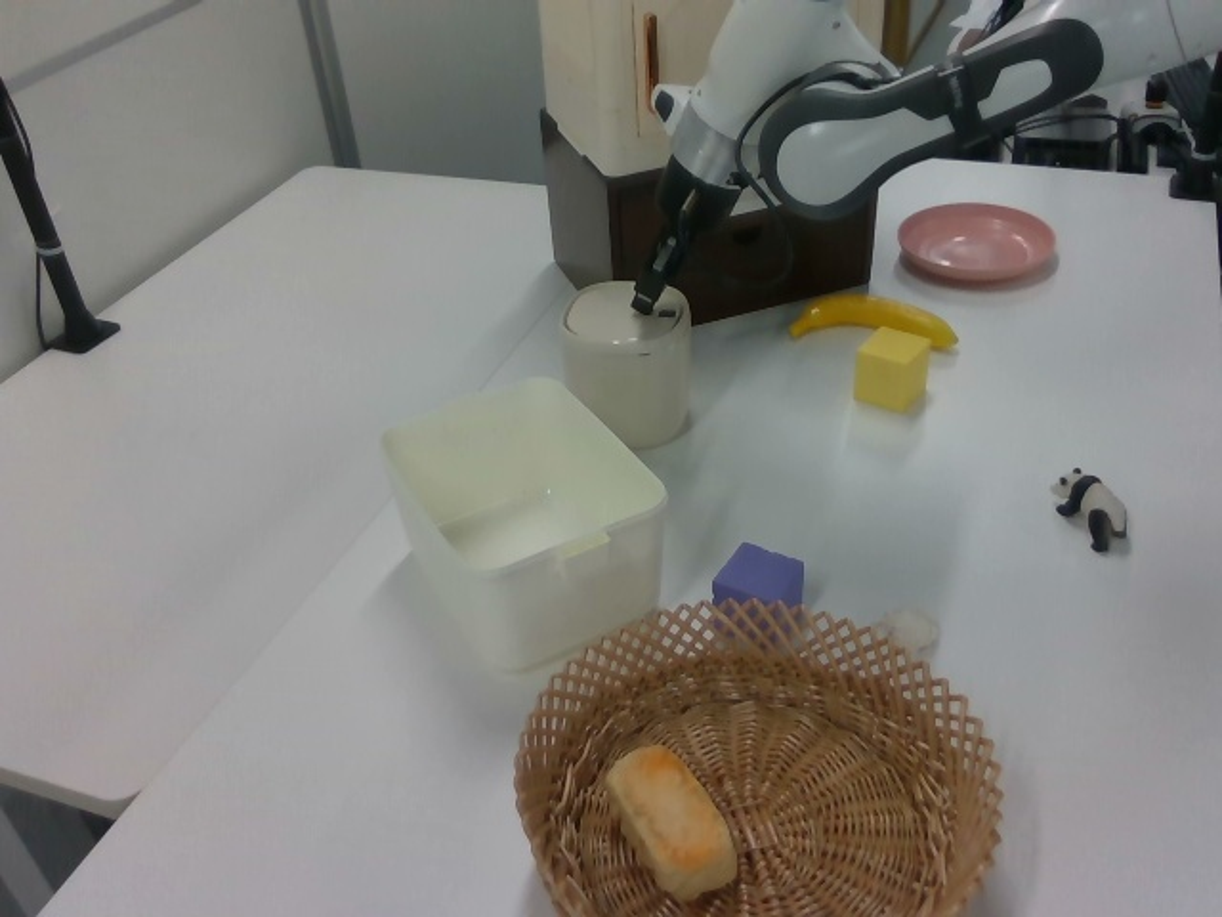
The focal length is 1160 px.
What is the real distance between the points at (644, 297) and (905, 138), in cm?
35.1
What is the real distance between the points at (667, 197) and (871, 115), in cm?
24.4
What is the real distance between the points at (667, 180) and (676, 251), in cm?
6.6
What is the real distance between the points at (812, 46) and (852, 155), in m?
0.12
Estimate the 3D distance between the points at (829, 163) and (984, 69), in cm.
12.7
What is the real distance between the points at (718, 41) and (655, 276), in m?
0.22
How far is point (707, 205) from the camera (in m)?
1.06
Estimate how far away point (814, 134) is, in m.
0.89
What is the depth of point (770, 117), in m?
1.00
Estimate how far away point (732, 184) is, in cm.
104.1
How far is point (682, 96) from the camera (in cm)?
105.0
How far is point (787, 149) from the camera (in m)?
0.91
